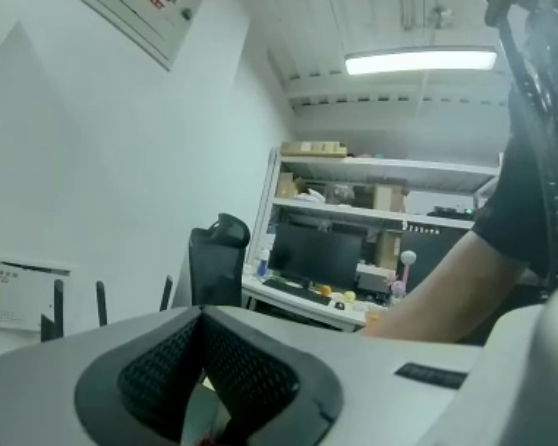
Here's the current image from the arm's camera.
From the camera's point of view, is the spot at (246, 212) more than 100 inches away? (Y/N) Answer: N.
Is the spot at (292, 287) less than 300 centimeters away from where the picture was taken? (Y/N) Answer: Y.
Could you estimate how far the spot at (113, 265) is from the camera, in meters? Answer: Approximately 0.600 meters.
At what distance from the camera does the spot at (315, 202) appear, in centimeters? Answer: Approximately 203.1 centimeters.
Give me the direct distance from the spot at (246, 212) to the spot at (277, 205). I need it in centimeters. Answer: Approximately 39.5 centimeters.
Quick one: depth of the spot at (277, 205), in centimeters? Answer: Approximately 214.7 centimeters.
